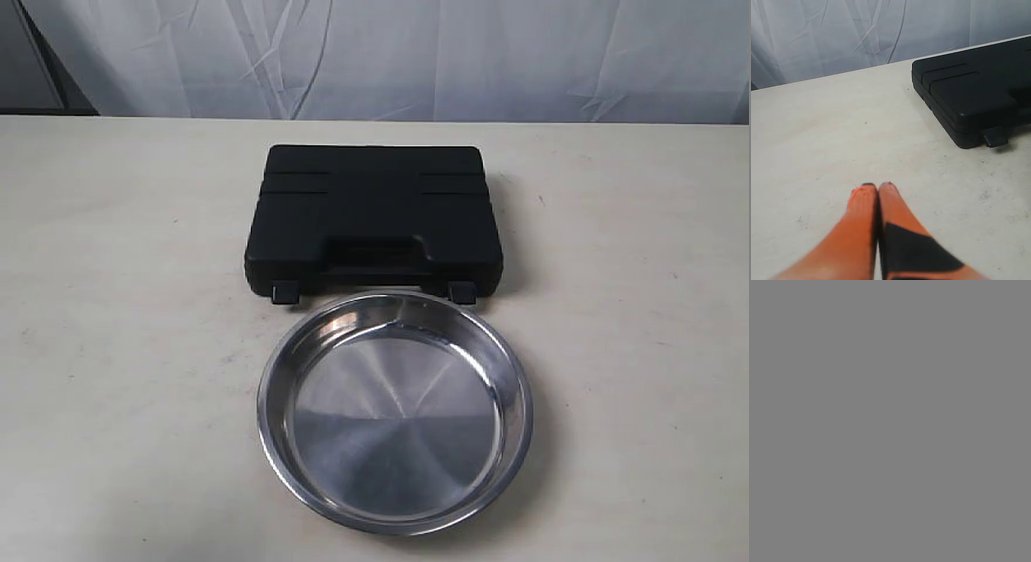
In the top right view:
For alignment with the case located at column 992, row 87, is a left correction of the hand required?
No
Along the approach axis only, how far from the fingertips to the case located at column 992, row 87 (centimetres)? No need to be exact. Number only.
30
